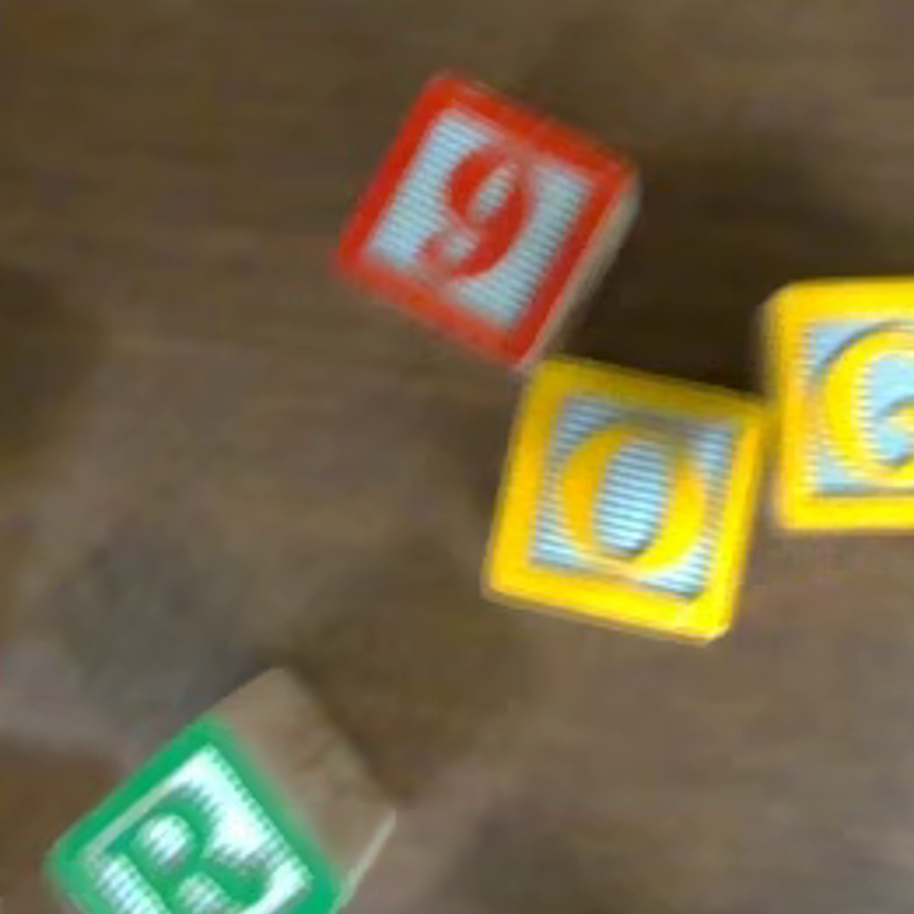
> A sideways reach starts at the green-faced cube @ (222, 849) and ends at the yellow cube @ (635, 453). Which image direction is that, right or left?
Right
> Which of the green-faced cube @ (222, 849) or the yellow cube @ (635, 453) could be slid left, as the camera sees it, without getting any closer to the other?
The green-faced cube
> Tearing strips off a print of this image starting at its bottom, which of the yellow cube @ (635, 453) or the red-faced cube @ (502, 197) is torn away first?
The yellow cube
> Scanning the photo bottom row first and moving up, which gets encountered later, the red-faced cube @ (502, 197) or the green-faced cube @ (222, 849)?
The red-faced cube
